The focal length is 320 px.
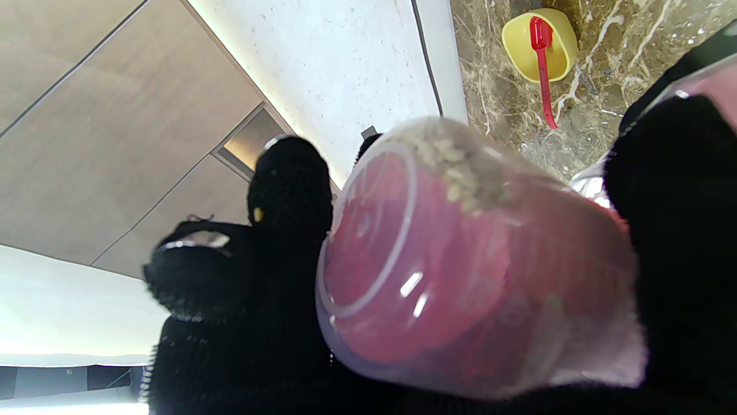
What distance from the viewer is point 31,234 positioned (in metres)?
0.550

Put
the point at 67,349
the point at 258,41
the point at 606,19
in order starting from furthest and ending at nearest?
the point at 67,349, the point at 258,41, the point at 606,19

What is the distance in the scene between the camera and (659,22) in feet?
1.043

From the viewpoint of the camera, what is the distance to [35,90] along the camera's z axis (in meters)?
0.442

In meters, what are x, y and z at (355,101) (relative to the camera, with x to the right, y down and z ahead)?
(-0.006, -0.269, 0.807)

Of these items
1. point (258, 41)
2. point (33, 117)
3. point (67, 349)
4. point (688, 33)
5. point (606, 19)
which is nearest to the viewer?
point (688, 33)

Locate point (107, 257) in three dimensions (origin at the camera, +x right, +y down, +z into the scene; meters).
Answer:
(-0.529, 0.108, 0.659)

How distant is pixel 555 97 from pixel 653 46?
0.199 m

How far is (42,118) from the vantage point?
18.41 inches

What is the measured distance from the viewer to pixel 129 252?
68.3 centimetres

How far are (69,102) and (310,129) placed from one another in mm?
459

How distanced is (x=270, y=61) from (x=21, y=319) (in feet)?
2.311

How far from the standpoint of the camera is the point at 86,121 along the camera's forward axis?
0.504 meters

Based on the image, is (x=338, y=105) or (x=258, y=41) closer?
(x=258, y=41)

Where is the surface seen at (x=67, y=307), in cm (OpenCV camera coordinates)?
(-60.4, 21.1, 64.5)

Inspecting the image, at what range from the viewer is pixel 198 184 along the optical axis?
2.272 ft

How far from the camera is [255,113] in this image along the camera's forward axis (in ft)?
2.222

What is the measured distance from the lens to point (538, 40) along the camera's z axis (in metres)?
0.440

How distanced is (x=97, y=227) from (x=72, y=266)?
9.2cm

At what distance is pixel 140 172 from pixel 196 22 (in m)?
0.293

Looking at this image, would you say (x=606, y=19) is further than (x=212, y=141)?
No

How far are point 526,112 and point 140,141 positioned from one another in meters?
0.754

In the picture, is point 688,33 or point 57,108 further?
point 57,108
